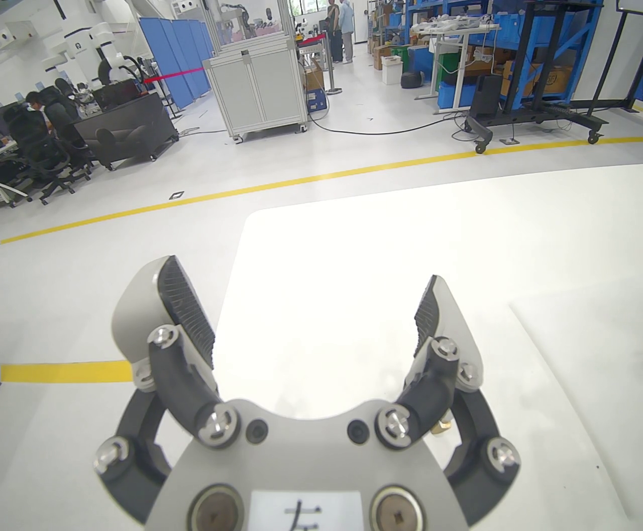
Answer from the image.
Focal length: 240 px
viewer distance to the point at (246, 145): 285 cm
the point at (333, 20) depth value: 587 cm
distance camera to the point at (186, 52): 469 cm
